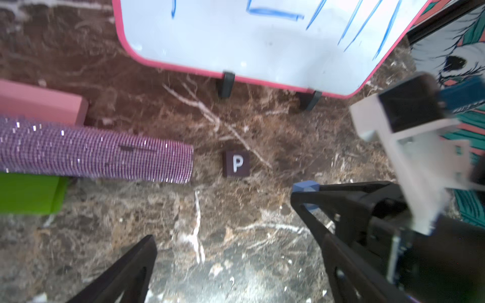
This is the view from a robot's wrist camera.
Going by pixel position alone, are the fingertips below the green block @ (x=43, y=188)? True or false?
True.
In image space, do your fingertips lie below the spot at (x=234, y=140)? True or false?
True.
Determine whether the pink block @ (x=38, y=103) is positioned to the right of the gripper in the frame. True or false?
false
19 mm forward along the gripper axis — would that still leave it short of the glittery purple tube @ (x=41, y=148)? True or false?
true
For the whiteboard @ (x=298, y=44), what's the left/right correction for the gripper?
Approximately 7.4 cm right.
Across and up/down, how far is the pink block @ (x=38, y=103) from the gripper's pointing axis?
Shift 16.8 cm left and 5.4 cm up.
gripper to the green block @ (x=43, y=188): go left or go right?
Easy: left.
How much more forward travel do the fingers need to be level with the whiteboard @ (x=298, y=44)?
17.3 cm along the approach axis.
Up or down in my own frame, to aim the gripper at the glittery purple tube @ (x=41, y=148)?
It's up in the gripper's frame.
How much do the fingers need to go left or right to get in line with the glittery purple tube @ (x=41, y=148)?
14.2 cm left, more or less.
